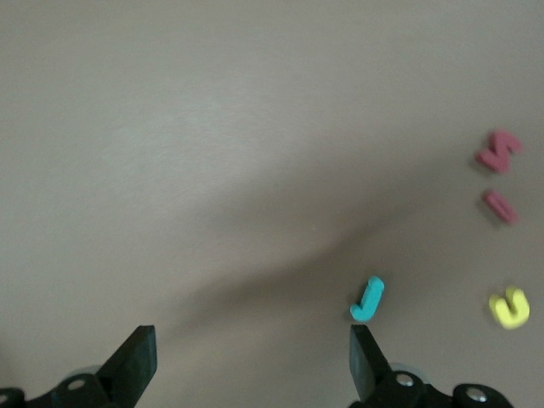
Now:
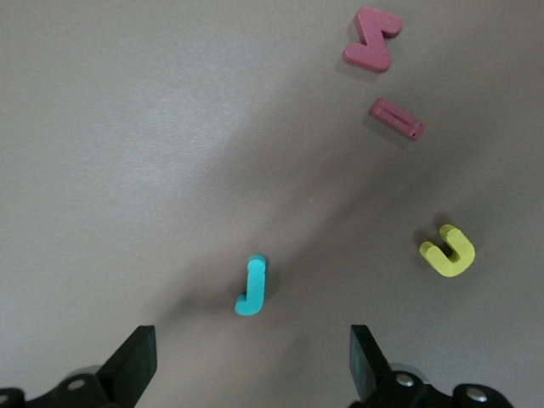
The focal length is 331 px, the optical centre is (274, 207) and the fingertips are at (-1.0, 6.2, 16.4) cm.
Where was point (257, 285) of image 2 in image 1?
[374, 300]
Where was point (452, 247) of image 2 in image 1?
[514, 303]
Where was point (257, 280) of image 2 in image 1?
[375, 297]
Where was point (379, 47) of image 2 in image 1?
[503, 157]
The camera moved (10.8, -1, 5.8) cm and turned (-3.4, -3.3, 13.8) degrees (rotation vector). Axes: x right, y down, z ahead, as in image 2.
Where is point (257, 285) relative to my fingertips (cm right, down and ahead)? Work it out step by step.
Match in image 1: (374, 300)
Lens distortion: small
Without the rotation = (374, 300) rotated by (3.4, 3.3, -13.8) degrees = (411, 252)
Parallax in x = 411 - 257 = 154 px
Pixels from centre = 411 - 274 = 137 px
Depth = (focal length * move right - pixels from centre * move ahead) / parallax = (331 * 10.8 - 137 * 5.8) / 154 = (3574.8 - 794.6) / 154 = 2780.2 / 154 = 18.1 cm
Right of the camera = (x - centre x) * depth / focal length = (257 - 274) * 18.1 / 331 = -0.9 cm
Down from the camera = (y - centre y) * depth / focal length = (285 - 207) * 18.1 / 331 = 4.3 cm
From the fingertips = (right, down, depth) - fingertips = (-0.9, 4.3, 18.1) - (-1.0, 6.2, 16.4) = (0.1, -1.9, 1.7) cm
Between the fingers? no
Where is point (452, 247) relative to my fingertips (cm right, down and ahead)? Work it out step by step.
Match in image 1: (514, 303)
Lens distortion: small
Without the rotation = (514, 303) rotated by (3.4, 3.3, -13.8) degrees = (556, 222)
Parallax in x = 556 - 452 = 104 px
Pixels from centre = 556 - 274 = 282 px
Depth = (focal length * move right - pixels from centre * move ahead) / parallax = (331 * 10.8 - 282 * 5.8) / 104 = (3574.8 - 1635.6) / 104 = 1939.2 / 104 = 18.6 cm
Right of the camera = (x - centre x) * depth / focal length = (452 - 274) * 18.6 / 331 = 10.0 cm
Down from the camera = (y - centre y) * depth / focal length = (247 - 207) * 18.6 / 331 = 2.2 cm
From the fingertips = (right, down, depth) - fingertips = (10.0, 2.2, 18.6) - (-1.0, 6.2, 16.4) = (11.0, -4.0, 2.2) cm
Between the fingers? no
